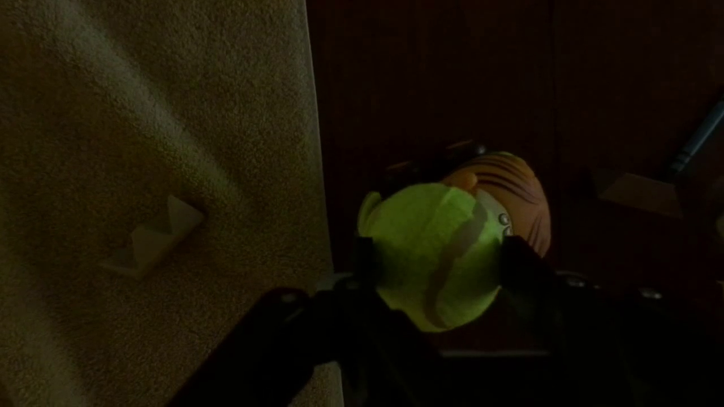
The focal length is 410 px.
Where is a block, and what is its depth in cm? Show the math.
Location: (159, 233)
Opposite edges: (119, 272), (189, 205)
Span in the image = sqrt((189 - 119)**2 + (272 - 205)**2) = 97 px
True span ~ 5.9 cm
Distance from the camera = focal length * true span / span in the image = 410 * 5.9 / 97 = 24.9 cm
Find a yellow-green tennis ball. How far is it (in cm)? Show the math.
Location: (433, 228)
Opposite edges: (423, 184), (449, 329)
Span in the image = sqrt((449 - 423)**2 + (329 - 184)**2) = 147 px
True span ~ 6.0 cm
Distance from the camera = focal length * true span / span in the image = 410 * 6.0 / 147 = 16.7 cm
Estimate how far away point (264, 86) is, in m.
0.267
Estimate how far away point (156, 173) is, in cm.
26.3
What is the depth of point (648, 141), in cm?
29.8
